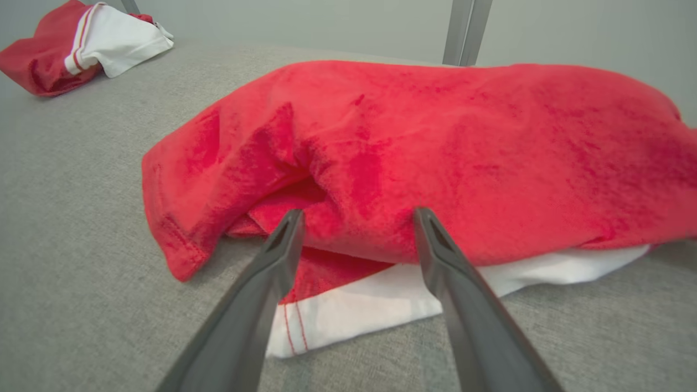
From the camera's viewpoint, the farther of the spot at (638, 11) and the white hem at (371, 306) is the spot at (638, 11).
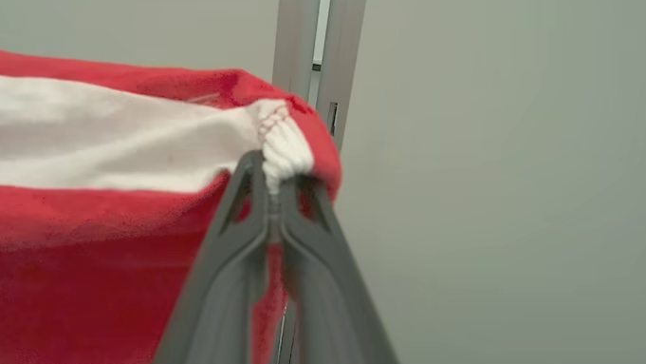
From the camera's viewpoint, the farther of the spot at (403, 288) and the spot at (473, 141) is the spot at (403, 288).
